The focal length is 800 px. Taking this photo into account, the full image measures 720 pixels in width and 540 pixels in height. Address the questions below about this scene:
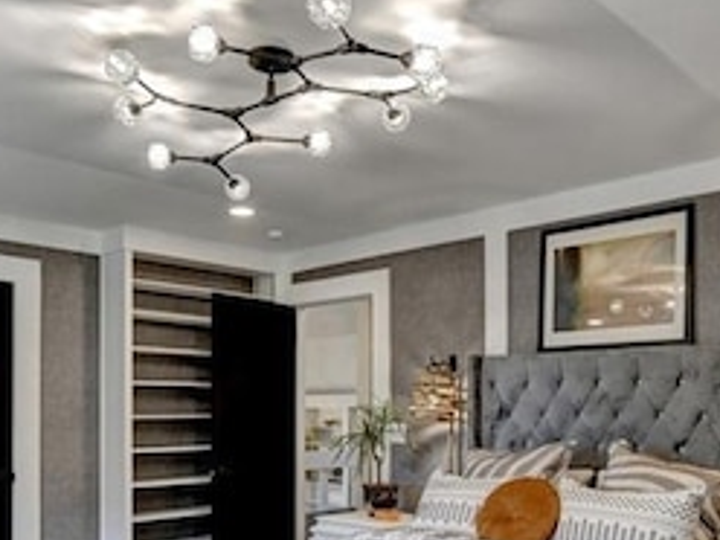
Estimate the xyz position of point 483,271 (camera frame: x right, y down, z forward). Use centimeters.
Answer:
(72, 3, 459)

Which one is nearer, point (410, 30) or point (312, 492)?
point (410, 30)

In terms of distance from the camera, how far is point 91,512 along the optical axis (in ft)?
16.9

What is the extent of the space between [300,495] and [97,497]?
139 centimetres

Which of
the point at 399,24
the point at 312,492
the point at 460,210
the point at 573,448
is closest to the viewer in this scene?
the point at 399,24

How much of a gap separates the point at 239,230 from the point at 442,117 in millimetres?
2400

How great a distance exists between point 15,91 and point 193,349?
118 inches

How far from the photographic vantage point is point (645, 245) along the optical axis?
12.7ft

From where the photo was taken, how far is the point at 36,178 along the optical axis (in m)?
4.21

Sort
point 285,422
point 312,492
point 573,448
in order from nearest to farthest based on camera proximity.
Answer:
point 573,448 → point 285,422 → point 312,492

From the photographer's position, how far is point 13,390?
16.2ft

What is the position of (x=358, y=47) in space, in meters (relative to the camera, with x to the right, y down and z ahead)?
(0.01, -0.58, 2.30)

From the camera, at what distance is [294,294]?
5.91m

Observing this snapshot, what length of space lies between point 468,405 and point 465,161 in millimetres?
1444

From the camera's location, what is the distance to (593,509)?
3030mm

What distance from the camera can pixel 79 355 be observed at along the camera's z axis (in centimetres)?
527

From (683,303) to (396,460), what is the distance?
2059mm

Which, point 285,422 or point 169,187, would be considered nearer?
point 169,187

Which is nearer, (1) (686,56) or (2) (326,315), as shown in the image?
(1) (686,56)

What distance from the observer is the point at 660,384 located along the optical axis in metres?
3.61

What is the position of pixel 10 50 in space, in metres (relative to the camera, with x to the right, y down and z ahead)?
(-1.09, -0.66, 2.75)

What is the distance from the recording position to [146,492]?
548cm

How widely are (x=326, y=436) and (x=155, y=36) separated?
190 inches
